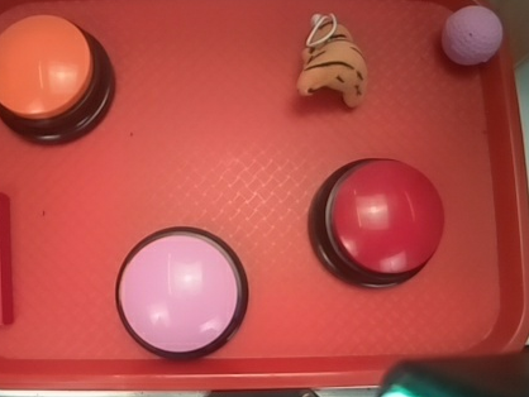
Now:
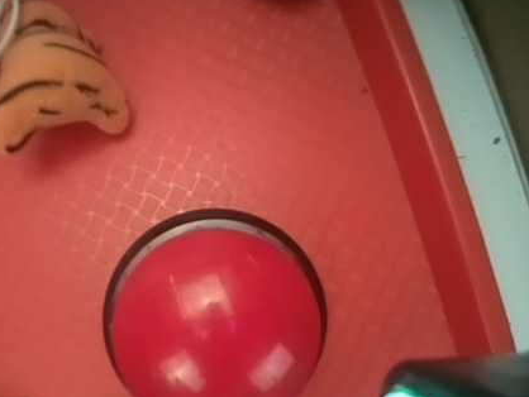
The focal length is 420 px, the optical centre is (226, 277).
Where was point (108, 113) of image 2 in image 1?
[357, 93]
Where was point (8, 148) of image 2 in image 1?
[309, 89]
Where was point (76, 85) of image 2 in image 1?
[357, 72]
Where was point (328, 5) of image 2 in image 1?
[476, 82]
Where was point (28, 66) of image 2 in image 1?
[341, 54]
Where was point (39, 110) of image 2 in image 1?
[337, 77]
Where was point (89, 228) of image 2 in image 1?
[314, 152]
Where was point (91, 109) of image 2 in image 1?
[354, 87]
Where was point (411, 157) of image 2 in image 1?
[502, 173]
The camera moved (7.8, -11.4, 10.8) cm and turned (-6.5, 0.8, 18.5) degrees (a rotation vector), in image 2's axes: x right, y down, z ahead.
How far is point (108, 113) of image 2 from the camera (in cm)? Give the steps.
Same point in image 1: (357, 93)
Lens distortion: small
Without the rotation = (357, 93) rotated by (6.5, -0.8, -18.5) degrees = (282, 0)
Disparity in x = 282 - 108 = 174 px
Pixels from centre = 282 - 226 = 56 px
Depth = (focal length * move right - pixels from centre * move ahead) / disparity = (420 * 7.8 - 56 * 10.8) / 174 = (3276 - 604.8) / 174 = 2671.2 / 174 = 15.4 cm
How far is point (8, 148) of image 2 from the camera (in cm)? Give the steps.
Same point in image 1: (309, 89)
Lens distortion: too large to triangulate
Estimated depth ~ 13.9 cm
